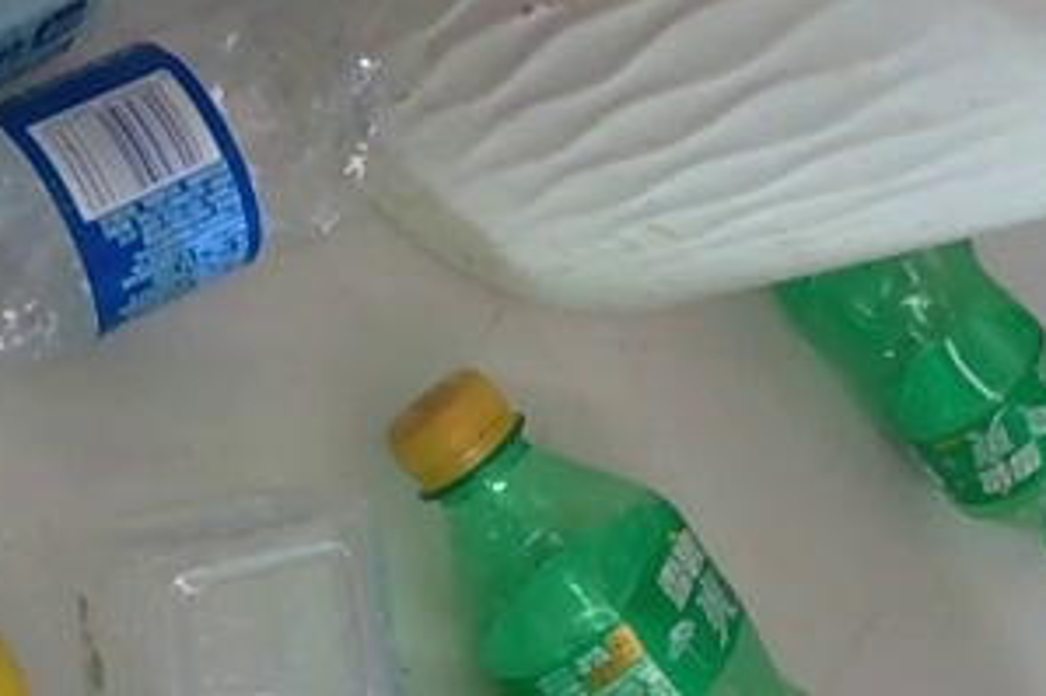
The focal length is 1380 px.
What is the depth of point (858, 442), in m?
0.464
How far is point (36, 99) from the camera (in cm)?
29.0
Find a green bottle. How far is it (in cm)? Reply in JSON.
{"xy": [617, 638], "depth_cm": 32.2}
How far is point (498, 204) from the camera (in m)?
0.347
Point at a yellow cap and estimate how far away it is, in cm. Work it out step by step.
Pixel: (463, 417)
Endpoints: (406, 470), (497, 388)
Apparent size = √((497 − 406)² + (470 − 388)²) = 122 px
Physical size ≈ 2.9 cm
Distance from the camera = focal length × physical size / apparent size = 1380 × 2.9 / 122 = 32.8 cm
